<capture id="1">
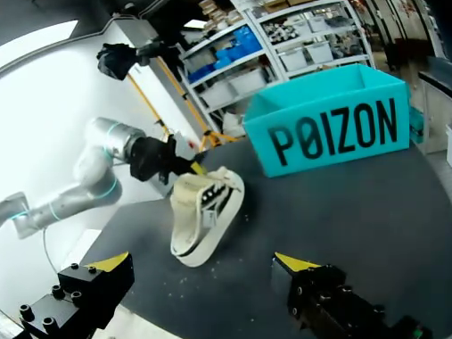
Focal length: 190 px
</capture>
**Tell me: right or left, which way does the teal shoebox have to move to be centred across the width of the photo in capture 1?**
left

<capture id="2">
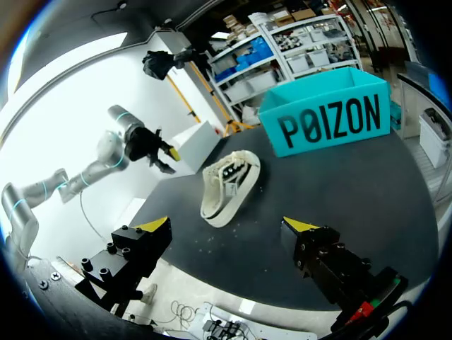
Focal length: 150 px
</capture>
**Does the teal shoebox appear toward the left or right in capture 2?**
right

